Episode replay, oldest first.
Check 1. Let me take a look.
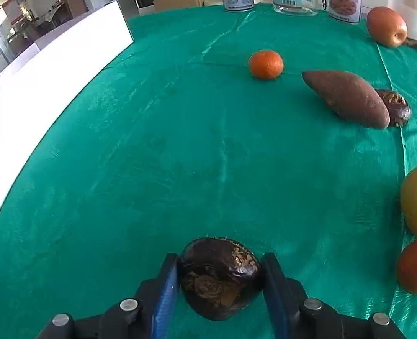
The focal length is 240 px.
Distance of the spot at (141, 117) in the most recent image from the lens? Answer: roughly 23.6 cm
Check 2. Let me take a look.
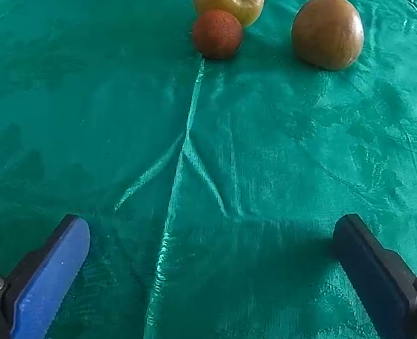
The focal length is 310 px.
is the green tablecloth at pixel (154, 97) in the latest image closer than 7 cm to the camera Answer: no
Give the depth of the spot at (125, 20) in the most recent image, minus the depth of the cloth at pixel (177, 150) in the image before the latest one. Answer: 3.5 cm
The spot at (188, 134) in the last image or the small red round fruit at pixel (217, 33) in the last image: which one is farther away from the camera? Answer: the small red round fruit at pixel (217, 33) in the last image
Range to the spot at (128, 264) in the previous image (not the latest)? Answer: roughly 14.3 cm
